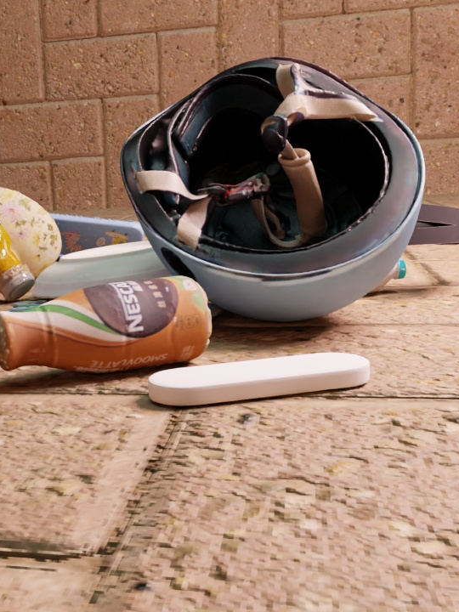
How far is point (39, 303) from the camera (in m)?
0.690
